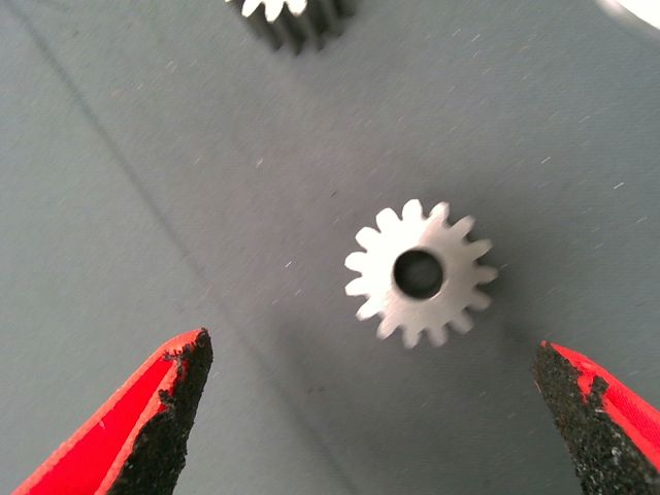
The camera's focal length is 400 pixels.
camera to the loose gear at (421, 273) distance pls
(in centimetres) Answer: 13 cm.
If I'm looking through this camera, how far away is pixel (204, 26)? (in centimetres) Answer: 14 cm.
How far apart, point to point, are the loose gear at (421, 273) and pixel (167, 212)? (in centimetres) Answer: 9 cm.
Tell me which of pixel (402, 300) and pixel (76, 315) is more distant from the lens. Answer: Pixel (76, 315).
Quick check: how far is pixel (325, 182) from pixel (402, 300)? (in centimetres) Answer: 5 cm.
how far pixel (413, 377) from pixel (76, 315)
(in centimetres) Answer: 13 cm.
